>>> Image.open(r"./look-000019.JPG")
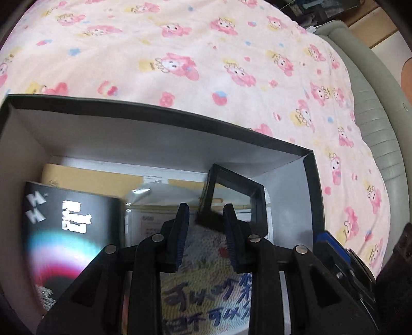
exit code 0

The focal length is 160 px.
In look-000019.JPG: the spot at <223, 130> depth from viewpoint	10.6 centimetres
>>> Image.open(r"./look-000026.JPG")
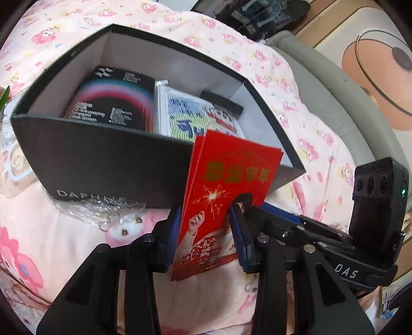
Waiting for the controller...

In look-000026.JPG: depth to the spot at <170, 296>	10.6 centimetres
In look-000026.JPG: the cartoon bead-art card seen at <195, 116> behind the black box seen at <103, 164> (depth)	14.3 centimetres
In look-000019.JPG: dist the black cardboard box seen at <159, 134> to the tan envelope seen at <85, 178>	8.4 centimetres
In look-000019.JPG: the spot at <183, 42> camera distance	24.7 centimetres
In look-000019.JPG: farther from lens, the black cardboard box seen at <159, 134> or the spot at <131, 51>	The spot at <131, 51>
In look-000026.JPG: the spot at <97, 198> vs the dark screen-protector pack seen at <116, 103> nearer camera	The spot at <97, 198>
